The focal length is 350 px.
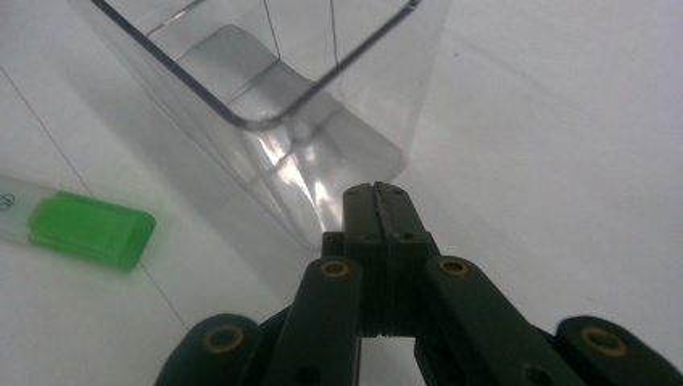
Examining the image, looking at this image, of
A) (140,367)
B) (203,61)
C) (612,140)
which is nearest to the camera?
(140,367)

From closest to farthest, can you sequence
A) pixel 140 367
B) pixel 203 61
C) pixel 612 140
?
pixel 140 367 < pixel 612 140 < pixel 203 61

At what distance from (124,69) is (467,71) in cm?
17.6

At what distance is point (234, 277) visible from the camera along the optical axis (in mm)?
136

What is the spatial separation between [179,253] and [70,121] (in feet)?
0.315

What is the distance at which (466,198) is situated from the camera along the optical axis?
14.4cm

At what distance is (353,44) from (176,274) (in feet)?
0.453

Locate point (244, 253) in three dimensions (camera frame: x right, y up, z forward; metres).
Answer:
(-0.039, -0.024, 0.140)

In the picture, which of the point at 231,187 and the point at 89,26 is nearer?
the point at 231,187

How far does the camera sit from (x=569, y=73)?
167 mm

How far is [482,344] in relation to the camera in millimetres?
51

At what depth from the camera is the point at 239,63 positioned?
0.180 metres

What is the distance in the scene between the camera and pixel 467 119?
0.523 ft

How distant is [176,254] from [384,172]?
9.1cm

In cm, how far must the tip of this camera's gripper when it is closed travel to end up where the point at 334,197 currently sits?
3.0

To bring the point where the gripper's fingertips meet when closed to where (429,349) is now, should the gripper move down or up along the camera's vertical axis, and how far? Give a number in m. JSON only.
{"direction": "down", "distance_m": 0.025}

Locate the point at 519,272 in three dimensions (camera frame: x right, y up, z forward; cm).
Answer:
(6.7, -3.0, 13.1)

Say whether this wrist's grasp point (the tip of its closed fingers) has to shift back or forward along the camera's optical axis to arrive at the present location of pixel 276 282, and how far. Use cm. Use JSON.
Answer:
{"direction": "forward", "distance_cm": 2.2}

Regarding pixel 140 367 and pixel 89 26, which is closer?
pixel 140 367

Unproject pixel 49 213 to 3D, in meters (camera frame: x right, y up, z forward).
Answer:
(-0.113, -0.008, 0.135)

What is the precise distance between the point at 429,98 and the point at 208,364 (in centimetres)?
14.7

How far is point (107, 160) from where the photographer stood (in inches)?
6.33

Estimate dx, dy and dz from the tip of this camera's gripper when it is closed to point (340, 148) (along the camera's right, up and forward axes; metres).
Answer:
(-0.009, 0.026, 0.040)

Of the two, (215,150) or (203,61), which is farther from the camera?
(203,61)

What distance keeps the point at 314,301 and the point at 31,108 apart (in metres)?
0.201

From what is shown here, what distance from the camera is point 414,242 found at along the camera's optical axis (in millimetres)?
77

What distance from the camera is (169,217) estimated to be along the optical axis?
147 mm
